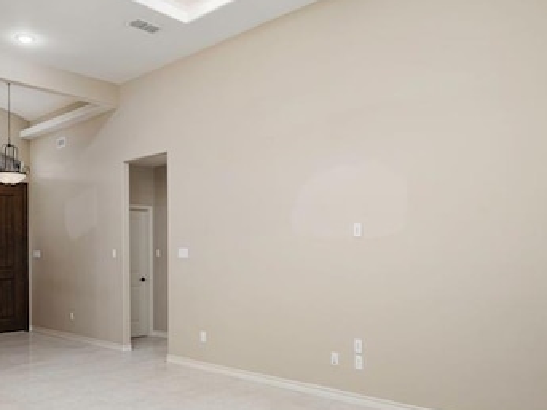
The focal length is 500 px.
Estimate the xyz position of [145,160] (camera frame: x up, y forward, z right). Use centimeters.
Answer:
(59, 663, -174)

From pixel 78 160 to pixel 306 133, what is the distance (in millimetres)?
4032

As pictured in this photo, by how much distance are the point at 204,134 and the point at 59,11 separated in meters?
1.91

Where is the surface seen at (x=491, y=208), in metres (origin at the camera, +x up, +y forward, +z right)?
(-0.04, 3.84, 1.53)

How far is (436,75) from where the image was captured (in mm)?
4180

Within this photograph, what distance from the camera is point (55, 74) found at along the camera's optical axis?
5.98 meters

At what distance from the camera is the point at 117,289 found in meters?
6.47

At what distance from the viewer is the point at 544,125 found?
3696mm

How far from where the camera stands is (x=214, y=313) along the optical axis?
5.46 meters

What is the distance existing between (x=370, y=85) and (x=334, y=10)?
83cm

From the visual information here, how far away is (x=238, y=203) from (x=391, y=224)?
1727 millimetres

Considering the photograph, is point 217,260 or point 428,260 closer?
point 428,260

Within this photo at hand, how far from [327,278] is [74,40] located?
11.9 feet

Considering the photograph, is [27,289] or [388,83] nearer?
[388,83]

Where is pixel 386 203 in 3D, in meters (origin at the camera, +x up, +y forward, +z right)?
(-0.01, 4.31, 0.91)

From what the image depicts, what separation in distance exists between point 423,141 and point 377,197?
1.83 ft

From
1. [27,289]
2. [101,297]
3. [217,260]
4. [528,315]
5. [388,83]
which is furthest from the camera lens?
[27,289]

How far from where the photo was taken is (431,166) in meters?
4.12

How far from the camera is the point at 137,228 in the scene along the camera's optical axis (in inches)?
292

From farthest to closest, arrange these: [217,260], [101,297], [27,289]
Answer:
[27,289]
[101,297]
[217,260]

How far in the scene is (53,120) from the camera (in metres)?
7.56

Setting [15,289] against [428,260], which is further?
[15,289]

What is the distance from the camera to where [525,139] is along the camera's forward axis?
12.3ft
